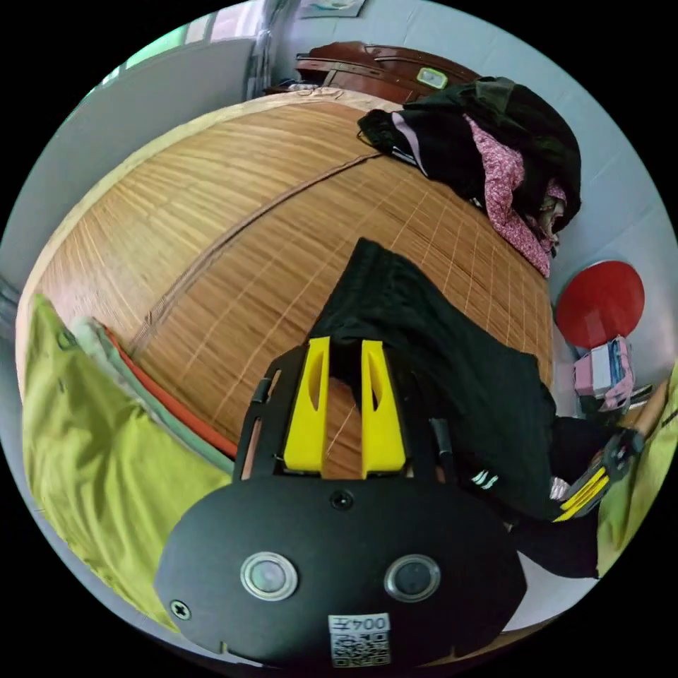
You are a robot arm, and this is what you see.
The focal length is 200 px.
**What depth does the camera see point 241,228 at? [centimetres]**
29.3 centimetres.

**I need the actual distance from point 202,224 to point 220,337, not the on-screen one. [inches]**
9.4 inches.

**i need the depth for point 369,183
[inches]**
15.5 inches.

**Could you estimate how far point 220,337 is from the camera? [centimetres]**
24.6 centimetres.

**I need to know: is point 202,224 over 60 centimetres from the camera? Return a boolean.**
False

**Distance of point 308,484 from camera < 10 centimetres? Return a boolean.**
True

